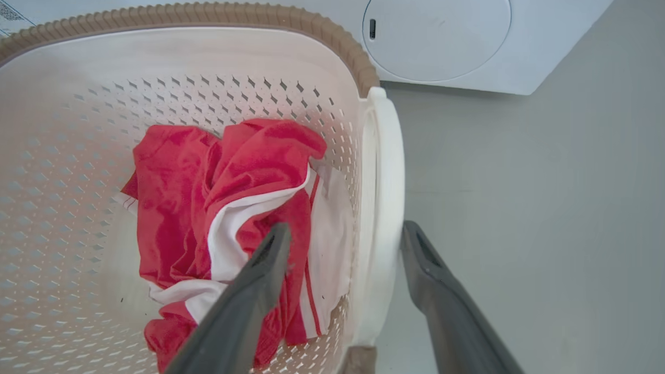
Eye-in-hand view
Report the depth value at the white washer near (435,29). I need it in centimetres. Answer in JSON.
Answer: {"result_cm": 18.3}
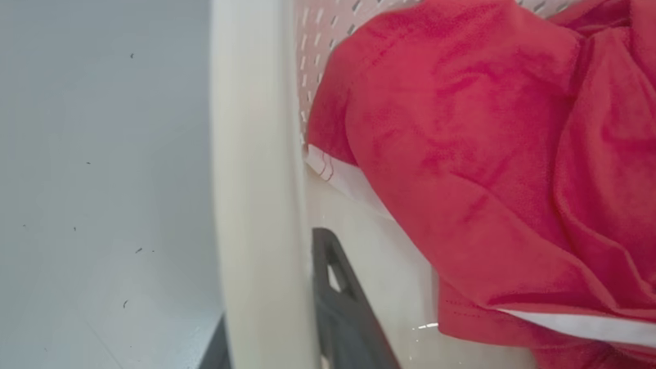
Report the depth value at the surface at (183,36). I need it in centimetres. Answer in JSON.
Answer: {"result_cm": 23.7}
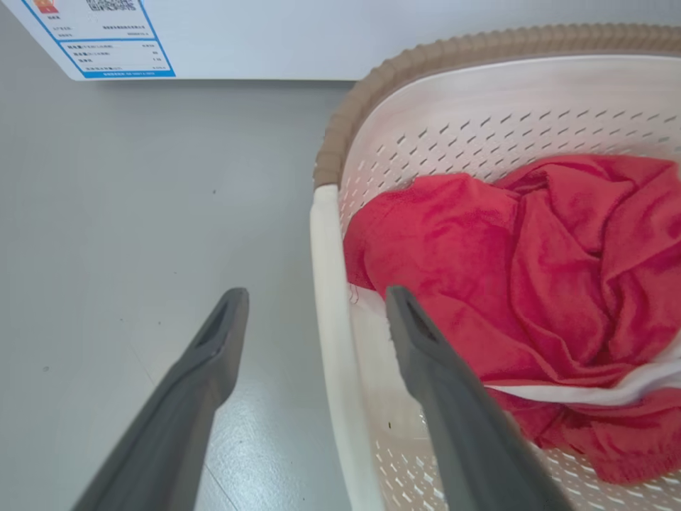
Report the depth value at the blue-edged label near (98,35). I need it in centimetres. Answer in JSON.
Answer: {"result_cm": 20.8}
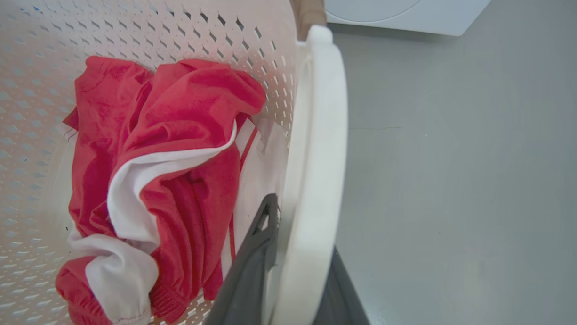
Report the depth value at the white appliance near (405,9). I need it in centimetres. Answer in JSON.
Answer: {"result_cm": 18.2}
